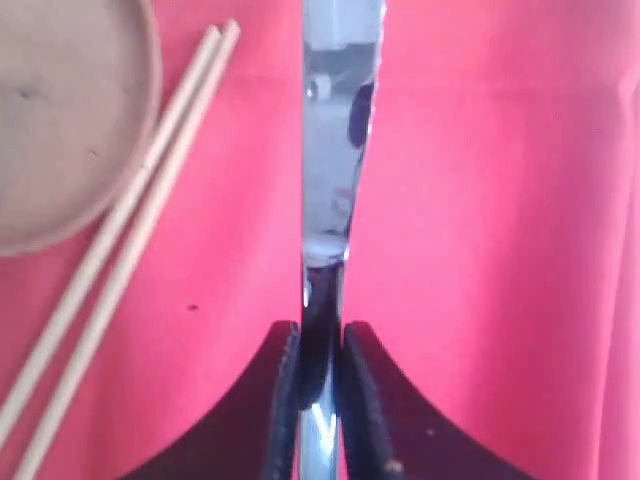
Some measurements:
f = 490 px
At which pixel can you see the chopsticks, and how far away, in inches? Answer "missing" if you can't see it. column 125, row 252, 8 in
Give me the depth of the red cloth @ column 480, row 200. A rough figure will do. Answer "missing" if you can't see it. Along the camera's viewing axis, the red cloth @ column 480, row 200 is 8 in out.
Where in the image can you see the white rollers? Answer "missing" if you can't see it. missing
